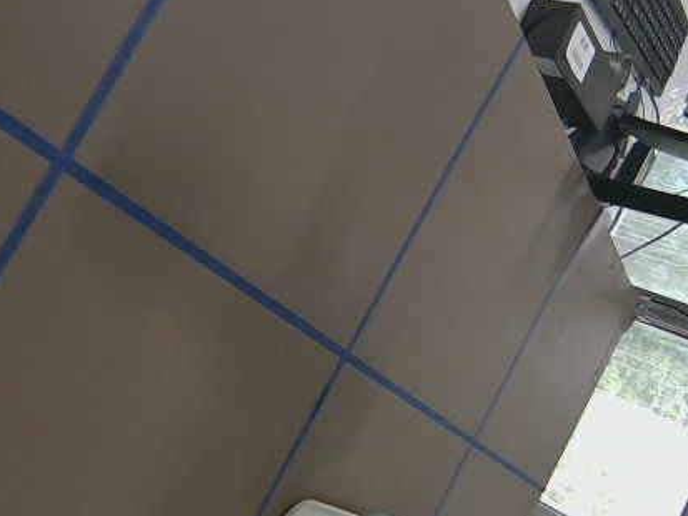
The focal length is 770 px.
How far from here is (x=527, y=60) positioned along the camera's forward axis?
0.88 m

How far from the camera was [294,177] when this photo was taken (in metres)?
0.65

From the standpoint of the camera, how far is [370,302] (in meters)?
0.80

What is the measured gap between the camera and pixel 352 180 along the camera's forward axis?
71.4cm

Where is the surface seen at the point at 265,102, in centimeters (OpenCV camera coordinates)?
(-6.1, -12.1, 60.3)

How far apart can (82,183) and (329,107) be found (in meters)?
0.24

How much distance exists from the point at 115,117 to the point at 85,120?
0.073ft

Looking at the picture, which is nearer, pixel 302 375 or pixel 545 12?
pixel 302 375

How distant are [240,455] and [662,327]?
99.5 centimetres

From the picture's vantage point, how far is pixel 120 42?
1.615ft

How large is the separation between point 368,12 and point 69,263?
327mm

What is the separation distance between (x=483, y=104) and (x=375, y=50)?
0.20 meters

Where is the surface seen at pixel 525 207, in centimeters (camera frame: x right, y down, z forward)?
(23.1, -6.4, 99.6)

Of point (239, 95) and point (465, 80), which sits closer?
point (239, 95)

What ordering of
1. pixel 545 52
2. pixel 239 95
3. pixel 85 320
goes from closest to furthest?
pixel 85 320 < pixel 239 95 < pixel 545 52

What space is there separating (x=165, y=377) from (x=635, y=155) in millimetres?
1027

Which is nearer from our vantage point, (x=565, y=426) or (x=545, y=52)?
(x=545, y=52)

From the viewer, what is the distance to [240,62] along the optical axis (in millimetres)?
572

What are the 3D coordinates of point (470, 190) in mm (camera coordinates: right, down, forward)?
(142, -76, 879)

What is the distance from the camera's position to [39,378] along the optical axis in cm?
52.4

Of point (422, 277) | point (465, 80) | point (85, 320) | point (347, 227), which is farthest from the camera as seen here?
point (422, 277)

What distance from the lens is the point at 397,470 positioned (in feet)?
3.17

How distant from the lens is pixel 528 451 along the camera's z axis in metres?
1.30
